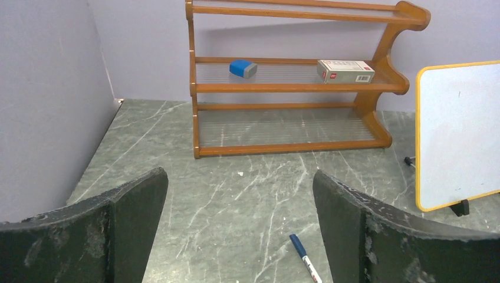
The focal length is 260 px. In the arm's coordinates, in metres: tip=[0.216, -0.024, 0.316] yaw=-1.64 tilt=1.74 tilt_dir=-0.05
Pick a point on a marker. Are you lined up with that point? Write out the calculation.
Marker: pixel (294, 238)
Where the gripper would land if it went straight down: below the image
Gap right in the image ≈ 0.117 m
Gap up in the image ≈ 0.125 m
Image right, in the arm's axes = (cos(yaw), sin(yaw)) = (cos(-1.64), sin(-1.64)) = (-0.069, -0.998)
Image up, in the arm's axes = (-sin(yaw), cos(yaw)) = (0.998, -0.069)
Move = gap right × image right + gap up × image up = 0.117 × (-0.069, -0.998) + 0.125 × (0.998, -0.069) = (0.117, -0.125) m
Target = tip + move = (0.216, -0.024) + (0.117, -0.125) = (0.333, -0.149) m
Distance to move = √(0.117² + (-0.125)²) = 0.171 m
Lined up (within 0.02 m)? 0.171 ≥ 0.02, so no
